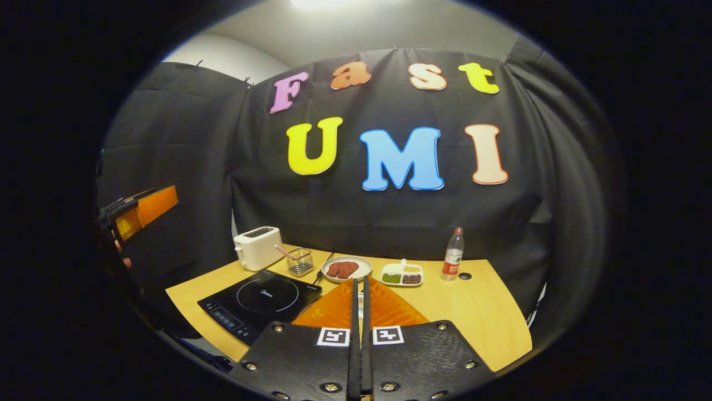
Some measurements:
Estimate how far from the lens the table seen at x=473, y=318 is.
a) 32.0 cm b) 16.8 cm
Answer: a
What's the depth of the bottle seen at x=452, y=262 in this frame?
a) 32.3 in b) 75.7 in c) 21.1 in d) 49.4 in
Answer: c
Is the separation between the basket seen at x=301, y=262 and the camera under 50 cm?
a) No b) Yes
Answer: a
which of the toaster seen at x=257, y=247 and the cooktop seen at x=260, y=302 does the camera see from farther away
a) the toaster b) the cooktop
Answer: a
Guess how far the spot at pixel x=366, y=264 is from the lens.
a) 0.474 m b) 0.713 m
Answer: b
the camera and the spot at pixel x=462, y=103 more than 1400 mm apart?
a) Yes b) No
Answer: b
